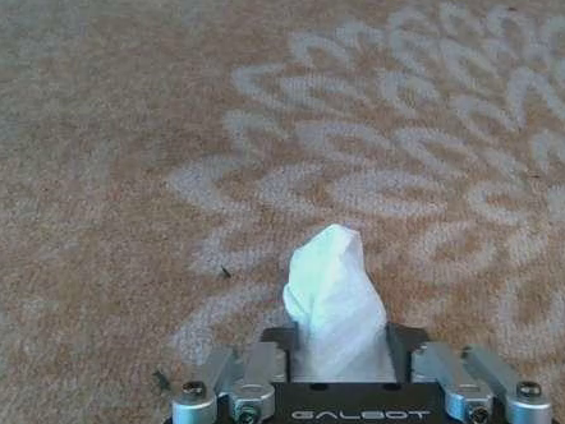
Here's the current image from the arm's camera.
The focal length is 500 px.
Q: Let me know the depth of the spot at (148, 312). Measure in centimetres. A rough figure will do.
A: Around 24 cm
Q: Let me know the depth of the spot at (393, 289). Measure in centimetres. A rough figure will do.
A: Around 25 cm
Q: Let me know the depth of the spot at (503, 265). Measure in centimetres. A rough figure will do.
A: Around 26 cm
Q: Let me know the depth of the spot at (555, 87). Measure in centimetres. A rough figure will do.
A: Around 36 cm
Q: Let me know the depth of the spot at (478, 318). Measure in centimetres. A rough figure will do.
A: Around 24 cm
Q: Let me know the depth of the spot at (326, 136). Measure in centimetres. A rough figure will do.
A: Around 32 cm
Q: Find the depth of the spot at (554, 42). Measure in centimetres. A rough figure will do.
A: Around 39 cm
